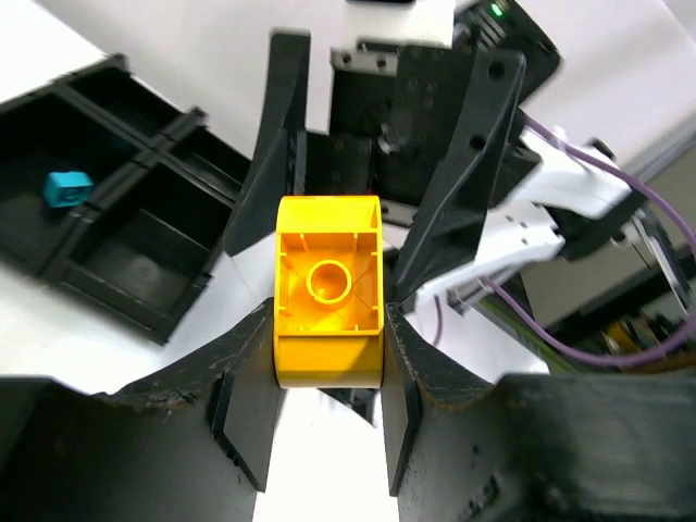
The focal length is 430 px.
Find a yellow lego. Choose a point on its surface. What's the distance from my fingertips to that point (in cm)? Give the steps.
Where the fingertips would meet: at (330, 312), depth ≈ 14.9 cm
Yellow lego: at (330, 294), depth ≈ 13.0 cm
Ahead = object depth - fingertip depth = 13.0 - 14.9 = -1.9 cm
Right of the fingertips ≈ 0.1 cm
Down from the fingertips ≈ -0.8 cm
Straight-line distance = √(ahead² + right² + down²) = √((-1.9)² + 0.1² + (-0.8)²) = 2.1 cm
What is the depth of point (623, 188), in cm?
45.0
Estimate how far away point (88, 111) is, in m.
0.45
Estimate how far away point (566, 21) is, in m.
0.63
